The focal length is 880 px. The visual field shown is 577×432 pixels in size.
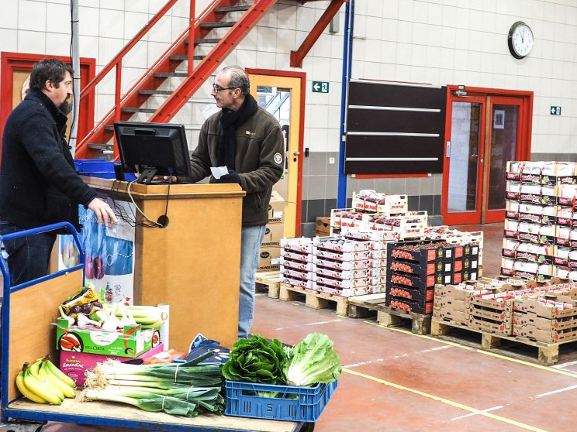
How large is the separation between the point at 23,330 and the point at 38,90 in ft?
5.07

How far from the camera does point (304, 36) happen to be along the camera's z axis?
1298cm

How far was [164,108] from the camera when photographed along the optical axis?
10305 millimetres

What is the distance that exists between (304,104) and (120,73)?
3329mm

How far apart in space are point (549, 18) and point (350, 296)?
9.85 meters

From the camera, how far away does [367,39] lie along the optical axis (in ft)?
44.8

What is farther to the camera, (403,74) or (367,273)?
(403,74)

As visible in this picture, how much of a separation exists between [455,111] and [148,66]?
19.7 ft

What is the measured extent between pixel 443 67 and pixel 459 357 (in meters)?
8.47

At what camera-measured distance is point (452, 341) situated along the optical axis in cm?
777

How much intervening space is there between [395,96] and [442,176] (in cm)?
182

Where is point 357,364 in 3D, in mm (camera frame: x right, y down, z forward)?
(546, 1168, 6942)

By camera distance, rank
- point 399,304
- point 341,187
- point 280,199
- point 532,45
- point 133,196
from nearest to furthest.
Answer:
point 133,196, point 399,304, point 280,199, point 341,187, point 532,45

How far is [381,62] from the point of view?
45.5 feet

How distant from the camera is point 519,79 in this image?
16.1 meters

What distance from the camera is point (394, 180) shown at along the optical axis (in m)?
14.3

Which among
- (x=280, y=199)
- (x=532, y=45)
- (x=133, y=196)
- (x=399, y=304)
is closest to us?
(x=133, y=196)

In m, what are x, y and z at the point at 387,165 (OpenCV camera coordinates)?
(1.59, -0.82, 14.15)

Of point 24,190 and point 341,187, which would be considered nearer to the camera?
point 24,190

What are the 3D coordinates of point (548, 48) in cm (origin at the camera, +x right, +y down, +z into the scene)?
(491, -317, 1651)

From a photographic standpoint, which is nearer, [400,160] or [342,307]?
[342,307]

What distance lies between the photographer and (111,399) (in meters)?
4.50

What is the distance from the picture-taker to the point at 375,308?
8.44 meters
